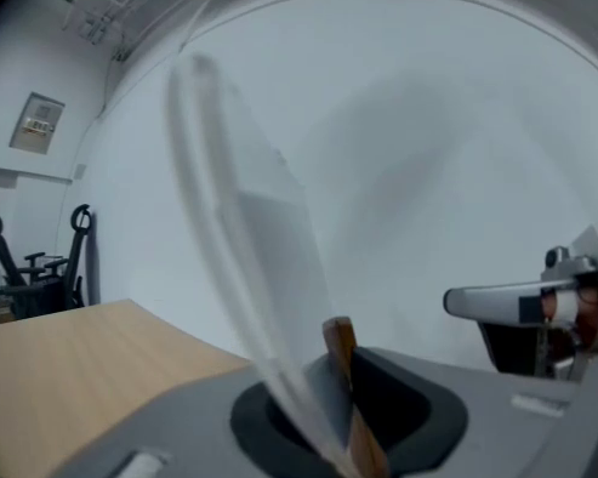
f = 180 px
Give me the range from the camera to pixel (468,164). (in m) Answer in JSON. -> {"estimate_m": 0.276}
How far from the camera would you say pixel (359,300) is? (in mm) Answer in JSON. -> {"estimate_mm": 336}
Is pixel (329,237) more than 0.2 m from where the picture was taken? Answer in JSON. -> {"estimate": true}
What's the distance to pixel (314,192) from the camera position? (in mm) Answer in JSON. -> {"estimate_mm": 383}
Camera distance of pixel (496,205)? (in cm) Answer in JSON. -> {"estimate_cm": 26.0}
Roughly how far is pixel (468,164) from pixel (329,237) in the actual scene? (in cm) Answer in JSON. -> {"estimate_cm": 34.5}
